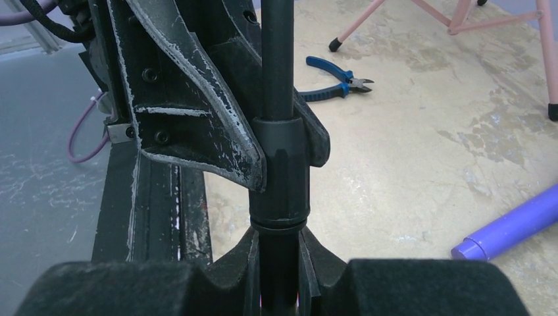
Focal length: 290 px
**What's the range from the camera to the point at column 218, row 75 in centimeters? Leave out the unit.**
10.8

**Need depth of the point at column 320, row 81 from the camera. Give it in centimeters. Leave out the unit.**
53.7

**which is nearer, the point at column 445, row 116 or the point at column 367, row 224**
point at column 367, row 224

